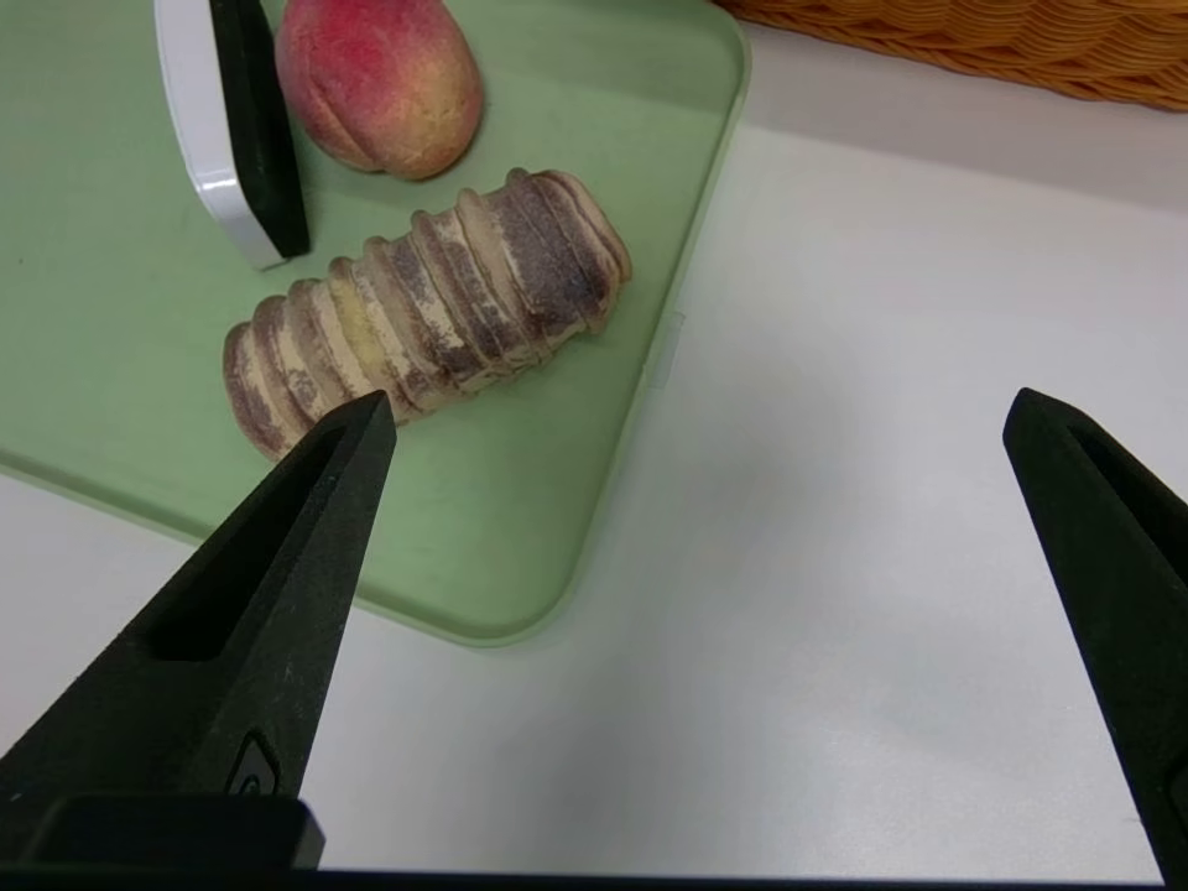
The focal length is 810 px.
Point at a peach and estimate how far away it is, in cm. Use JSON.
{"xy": [376, 66], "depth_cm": 27.5}
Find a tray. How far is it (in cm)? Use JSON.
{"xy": [46, 286], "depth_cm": 34.8}
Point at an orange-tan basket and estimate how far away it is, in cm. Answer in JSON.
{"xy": [1168, 53], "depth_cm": 25.9}
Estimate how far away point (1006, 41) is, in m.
0.29
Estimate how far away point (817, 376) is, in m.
0.29
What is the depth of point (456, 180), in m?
0.33
